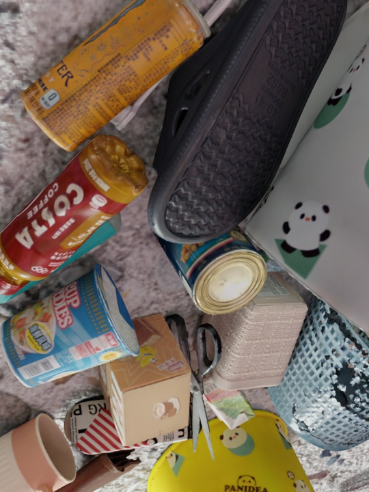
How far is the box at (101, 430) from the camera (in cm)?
75.8
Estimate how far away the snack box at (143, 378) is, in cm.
68.5
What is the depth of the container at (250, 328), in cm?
71.4
